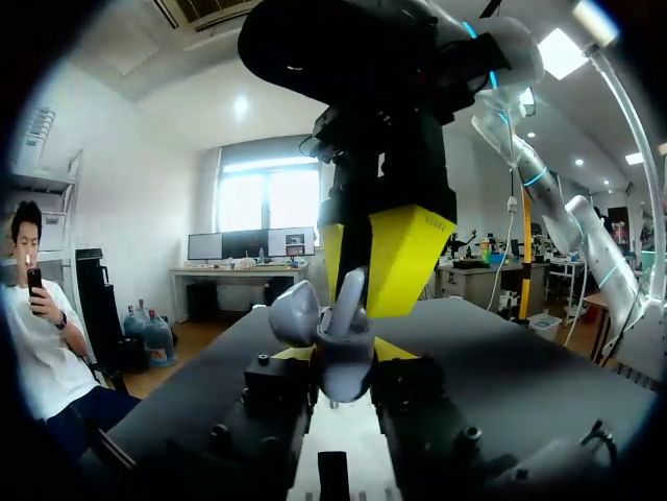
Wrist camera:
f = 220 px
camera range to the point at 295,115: 229.5 centimetres
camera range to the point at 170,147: 195.5 centimetres
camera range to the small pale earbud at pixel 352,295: 7.9 centimetres
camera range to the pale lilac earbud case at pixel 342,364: 7.4 centimetres
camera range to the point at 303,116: 233.9 centimetres
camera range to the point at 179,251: 238.4 centimetres
